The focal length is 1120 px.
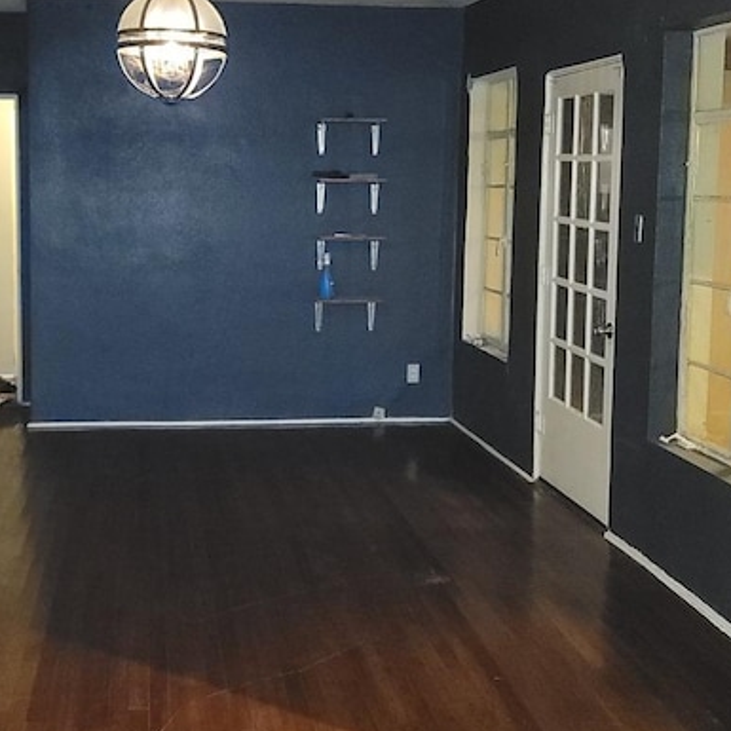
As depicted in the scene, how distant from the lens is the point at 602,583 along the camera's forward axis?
4506 mm

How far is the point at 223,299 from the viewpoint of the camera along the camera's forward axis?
6902 millimetres

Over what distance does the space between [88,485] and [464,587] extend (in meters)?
2.20

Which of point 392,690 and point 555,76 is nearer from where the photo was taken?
point 392,690

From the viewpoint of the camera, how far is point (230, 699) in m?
3.41

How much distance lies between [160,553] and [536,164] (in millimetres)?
2774

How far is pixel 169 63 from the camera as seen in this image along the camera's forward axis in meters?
4.27

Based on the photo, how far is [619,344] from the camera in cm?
493

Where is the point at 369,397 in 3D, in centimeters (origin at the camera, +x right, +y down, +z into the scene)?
(2, 20, 718)

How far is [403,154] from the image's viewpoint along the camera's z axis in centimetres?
697

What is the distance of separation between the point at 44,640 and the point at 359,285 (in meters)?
3.75

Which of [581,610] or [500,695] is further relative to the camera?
[581,610]

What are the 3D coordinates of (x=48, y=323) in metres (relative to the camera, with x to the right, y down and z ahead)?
(-1.95, -0.25, 6.74)

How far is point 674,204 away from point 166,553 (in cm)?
251

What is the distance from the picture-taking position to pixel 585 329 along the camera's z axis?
5.38 metres

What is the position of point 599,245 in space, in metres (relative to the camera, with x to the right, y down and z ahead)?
(1.07, -0.55, 5.20)

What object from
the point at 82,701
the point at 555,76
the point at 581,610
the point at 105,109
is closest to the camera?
the point at 82,701

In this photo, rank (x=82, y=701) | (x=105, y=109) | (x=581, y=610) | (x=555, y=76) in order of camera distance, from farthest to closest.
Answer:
(x=105, y=109)
(x=555, y=76)
(x=581, y=610)
(x=82, y=701)

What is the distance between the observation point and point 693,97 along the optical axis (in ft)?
14.6

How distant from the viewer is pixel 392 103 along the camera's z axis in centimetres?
691

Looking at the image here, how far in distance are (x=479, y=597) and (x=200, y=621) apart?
3.51 ft

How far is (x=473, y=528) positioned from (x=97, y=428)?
276cm

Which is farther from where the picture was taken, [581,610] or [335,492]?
[335,492]
